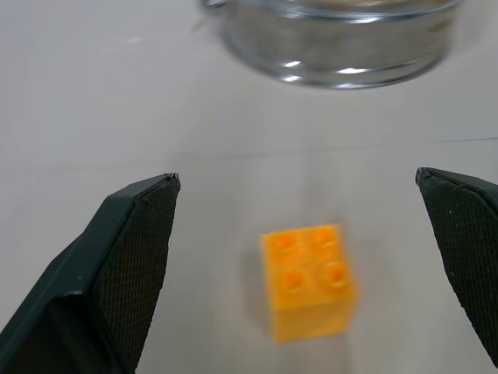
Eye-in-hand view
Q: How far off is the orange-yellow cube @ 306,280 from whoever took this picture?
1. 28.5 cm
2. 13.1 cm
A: 2
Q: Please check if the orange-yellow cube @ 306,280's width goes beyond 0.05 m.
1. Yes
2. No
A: 2
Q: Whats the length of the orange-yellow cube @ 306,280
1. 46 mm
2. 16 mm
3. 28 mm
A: 1
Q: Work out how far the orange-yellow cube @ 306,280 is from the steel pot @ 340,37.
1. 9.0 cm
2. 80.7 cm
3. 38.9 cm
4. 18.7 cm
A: 4
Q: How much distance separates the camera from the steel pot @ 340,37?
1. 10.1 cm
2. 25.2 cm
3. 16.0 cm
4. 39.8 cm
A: 2
